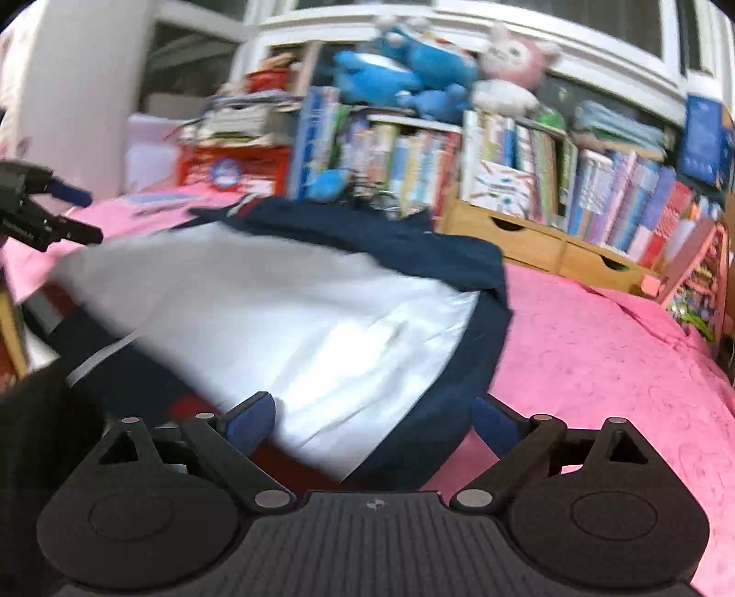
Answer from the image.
* **estimated depth of the surface at (555,233):** 59 cm.
* **farther target (the surface at (540,199), the surface at (437,562)):** The surface at (540,199).
* **3D dist the surface at (437,562) to the surface at (555,233):** 67 cm.
* **distance between the surface at (540,199) and the surface at (663,336):** 37 cm.
* **distance camera to the surface at (510,349):** 29 cm.
* **the surface at (382,444) z-depth:** 16 cm.
* **closer: the surface at (587,221) or the surface at (663,336):** The surface at (663,336).
